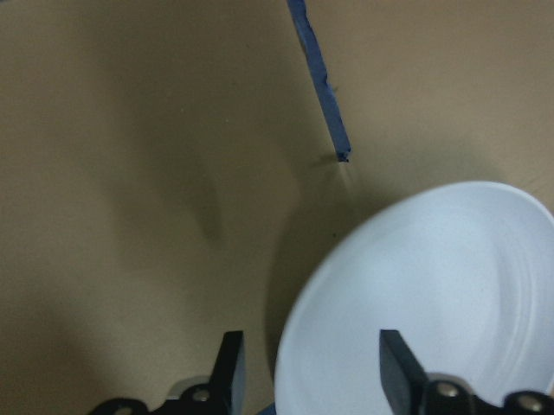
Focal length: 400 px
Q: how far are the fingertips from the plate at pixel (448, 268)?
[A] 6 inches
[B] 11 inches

[A]

